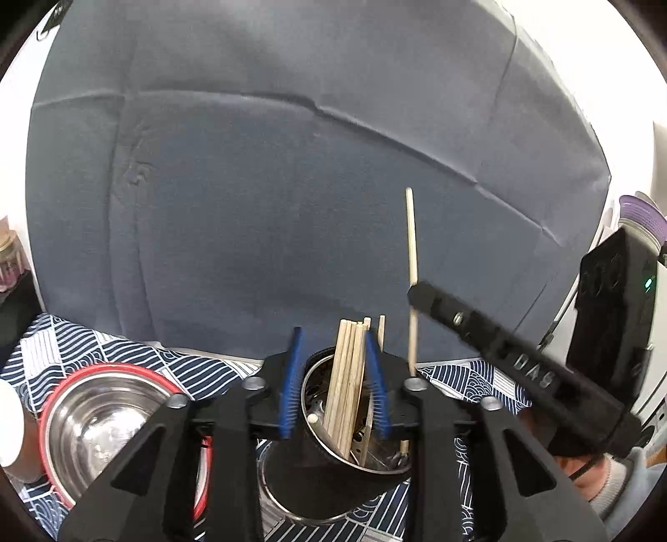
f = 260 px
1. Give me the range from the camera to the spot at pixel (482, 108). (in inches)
Depth: 8.7 inches.
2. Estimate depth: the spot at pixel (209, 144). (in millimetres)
It's roughly 191 millimetres from the lens.
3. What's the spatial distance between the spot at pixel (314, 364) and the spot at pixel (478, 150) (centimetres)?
29.2 centimetres or so.
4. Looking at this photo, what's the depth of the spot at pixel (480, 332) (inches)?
Approximately 4.4 inches.
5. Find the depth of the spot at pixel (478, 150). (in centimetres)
Estimated at 24.9 centimetres.
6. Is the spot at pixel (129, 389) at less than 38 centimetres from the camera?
Yes
